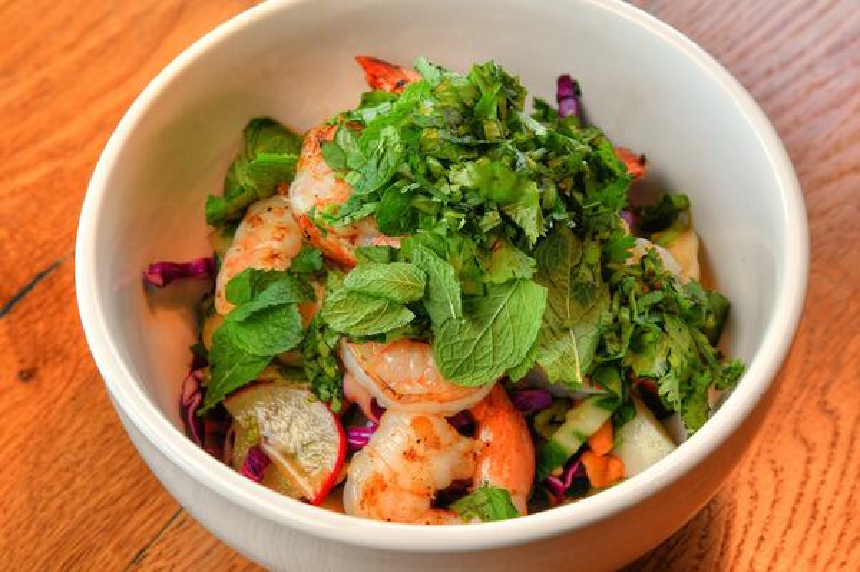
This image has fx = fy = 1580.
1. how far away is the cooked shrimp at (439,462) from the camera in this shot
Use millimetres.
372 millimeters
2. Measure the straight-line distance from the salad at (446,306) to the mint leaf at (569,306). Use millimetres.
34 millimeters
3. I need the actual distance from the cooked shrimp at (439,462) to the radish slice at (288,437), not the on-screen one. Use millimetres.
44 millimeters
4. What is the depth value of the point at (637,410) (millimetres)?
395 millimeters
5. Distance from camera: which is greater, the salad at (446,306) or the point at (29,129)?
the point at (29,129)
